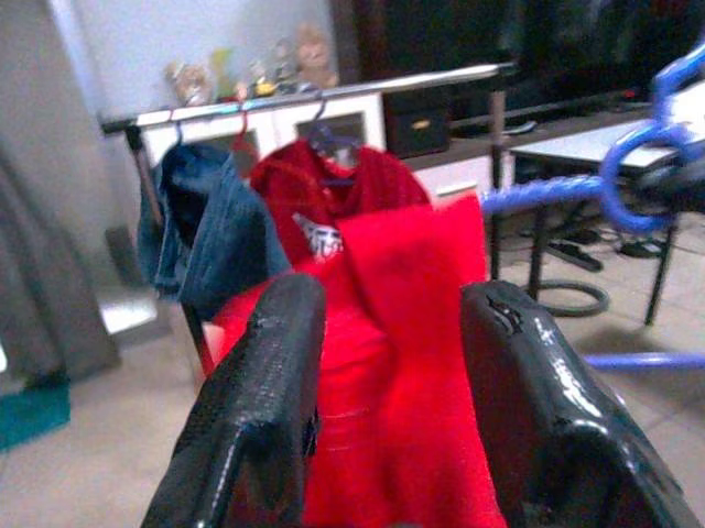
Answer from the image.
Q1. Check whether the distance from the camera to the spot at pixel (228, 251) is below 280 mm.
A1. No.

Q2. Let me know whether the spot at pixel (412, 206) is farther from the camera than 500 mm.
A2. Yes.

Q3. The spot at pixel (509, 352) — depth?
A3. Its depth is about 73 mm.

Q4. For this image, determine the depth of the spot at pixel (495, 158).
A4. I'd estimate 982 mm.

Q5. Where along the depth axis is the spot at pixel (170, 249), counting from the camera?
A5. The depth is 718 mm.

